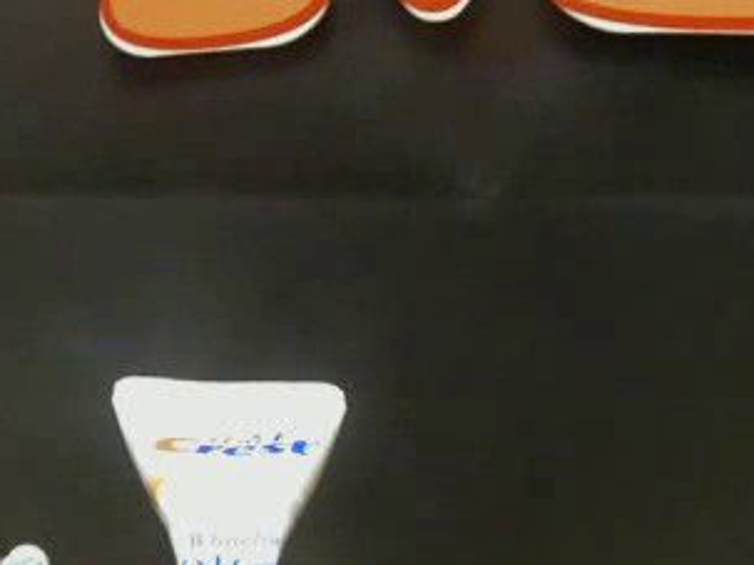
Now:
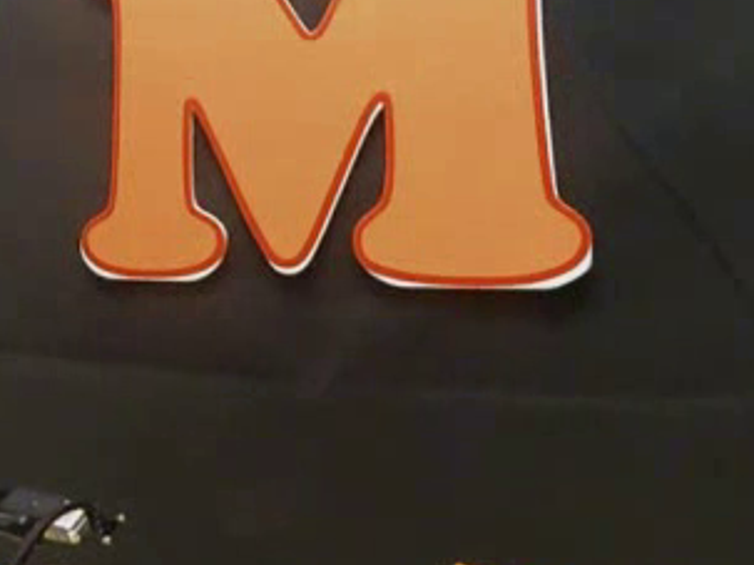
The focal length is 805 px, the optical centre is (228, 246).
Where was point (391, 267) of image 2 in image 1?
[598, 4]
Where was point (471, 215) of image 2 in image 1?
out of view
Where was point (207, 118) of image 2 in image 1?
out of view
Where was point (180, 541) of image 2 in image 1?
hidden
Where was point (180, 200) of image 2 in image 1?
out of view
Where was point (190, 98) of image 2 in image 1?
out of view
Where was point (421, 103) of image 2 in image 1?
out of view
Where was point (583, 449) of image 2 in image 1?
out of view
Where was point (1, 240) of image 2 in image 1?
out of view
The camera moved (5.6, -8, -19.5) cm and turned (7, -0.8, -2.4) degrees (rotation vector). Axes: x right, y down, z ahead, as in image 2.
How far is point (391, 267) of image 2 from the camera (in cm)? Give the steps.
In image 1: (598, 4)
Lens distortion: too large to triangulate
Depth ≈ 48.0 cm
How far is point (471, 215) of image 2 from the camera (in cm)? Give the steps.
In image 1: out of view, so can't triangulate
Depth ≈ 45.7 cm
